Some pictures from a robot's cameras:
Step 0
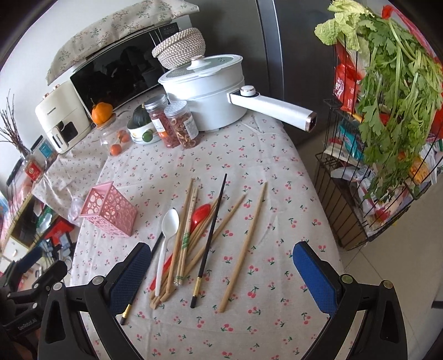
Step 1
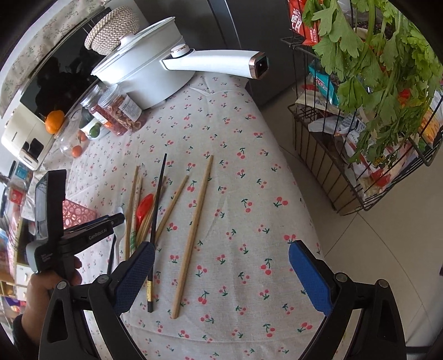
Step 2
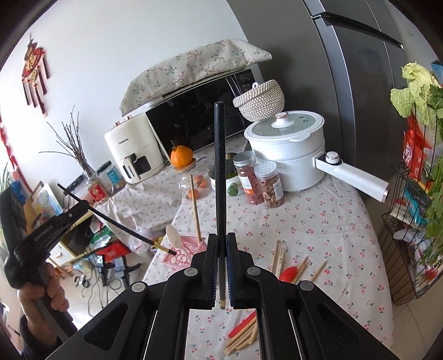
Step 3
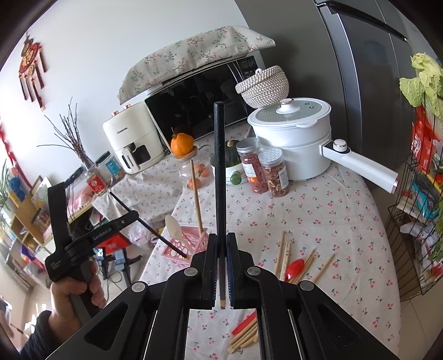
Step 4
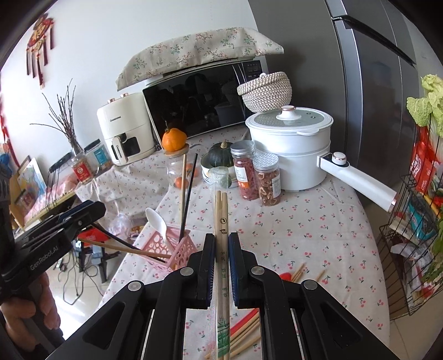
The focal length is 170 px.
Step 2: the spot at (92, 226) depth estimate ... 850 millimeters
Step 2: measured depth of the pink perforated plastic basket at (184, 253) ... 350 millimeters
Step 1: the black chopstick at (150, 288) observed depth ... 199 millimeters
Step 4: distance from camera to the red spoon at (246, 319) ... 220 millimeters
